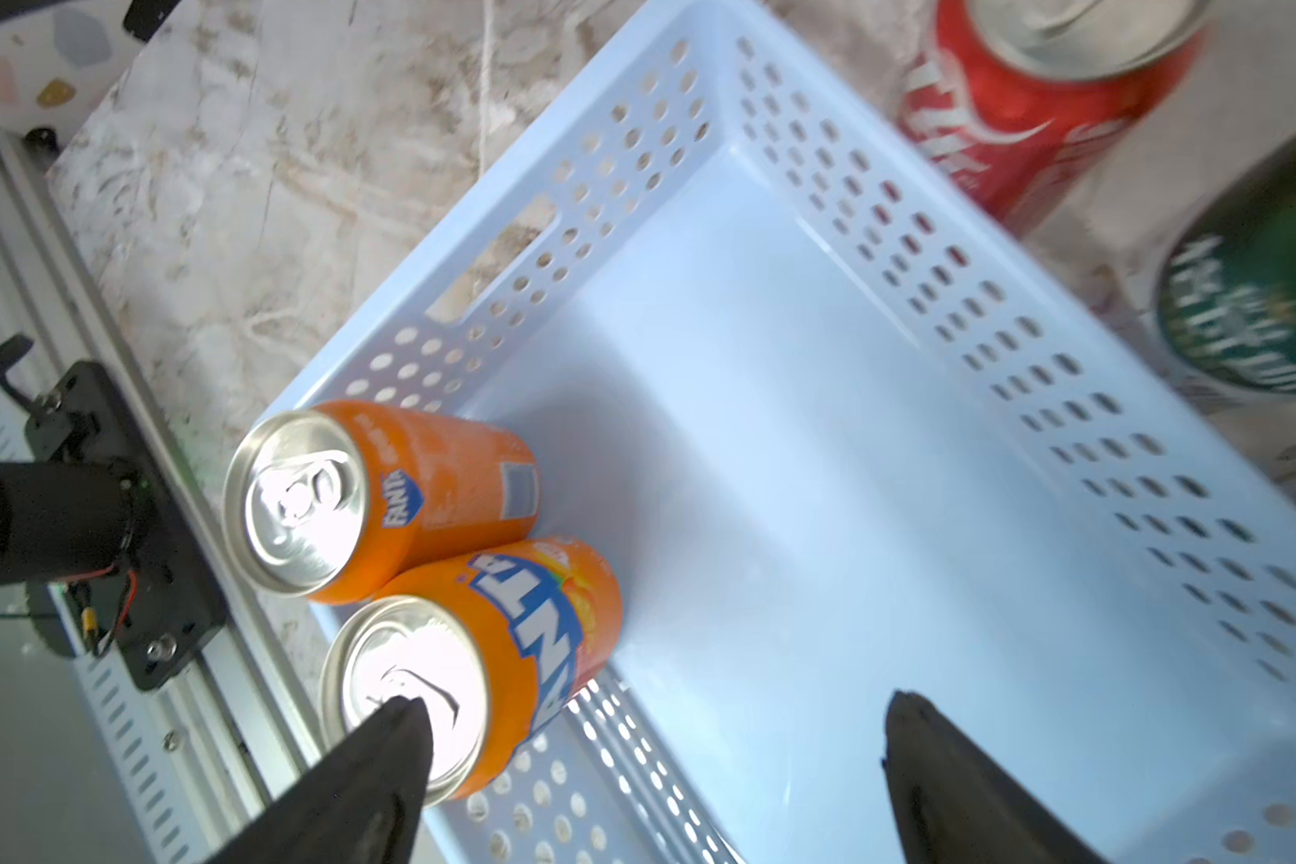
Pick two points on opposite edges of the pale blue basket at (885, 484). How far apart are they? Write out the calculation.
Actual span ≈ 22.5 cm
Edges: (700, 798), (1124, 349)
Span in pixels = √((1124 − 700)² + (798 − 349)²) = 618 px
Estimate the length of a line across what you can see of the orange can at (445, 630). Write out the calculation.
Actual span ≈ 6.1 cm
Edges: (393, 579), (543, 725)
Span in pixels = √((543 − 393)² + (725 − 579)²) = 209 px
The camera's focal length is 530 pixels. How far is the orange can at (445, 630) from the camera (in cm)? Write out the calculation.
Distance from the camera = focal length × actual span / span in pixels = 530 × 6.1 / 209 = 15.5 cm
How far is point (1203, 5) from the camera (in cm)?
11.9
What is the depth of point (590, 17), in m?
0.288
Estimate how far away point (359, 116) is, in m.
0.321
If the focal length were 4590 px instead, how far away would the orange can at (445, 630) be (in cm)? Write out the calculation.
Distance from the camera = focal length × actual span / span in pixels = 4590 × 6.1 / 209 = 134.0 cm
